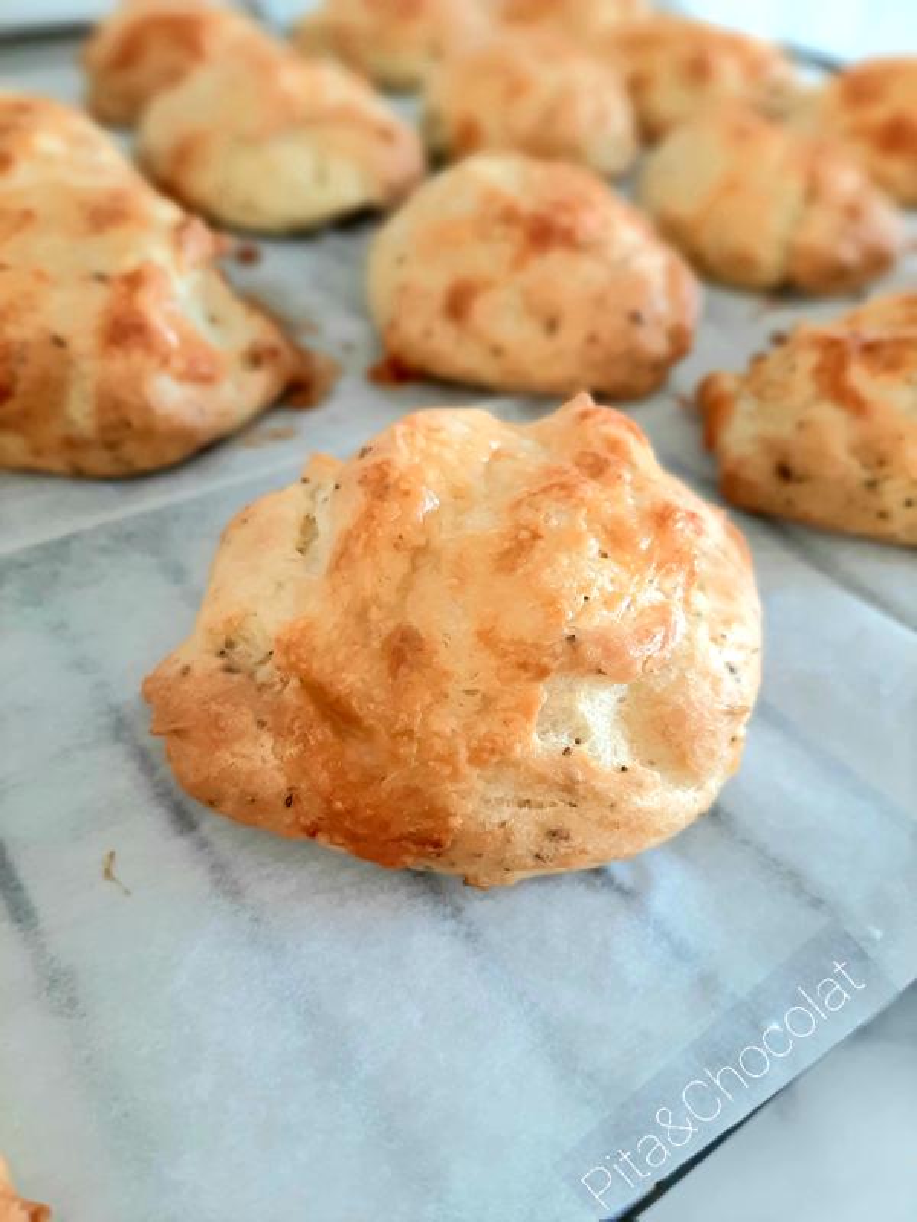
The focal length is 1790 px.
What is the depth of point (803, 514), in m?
0.26
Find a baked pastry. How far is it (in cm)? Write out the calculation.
Position in the image: (469, 651)
Edges: (149, 697), (754, 610)
Span in pixels = √((754 − 149)² + (697 − 610)²) = 611 px
Physical span ≈ 6.8 cm
Depth = focal length × physical span / span in pixels = 1790 × 6.8 / 611 = 19.9 cm
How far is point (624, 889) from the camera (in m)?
0.20
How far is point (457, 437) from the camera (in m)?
0.21
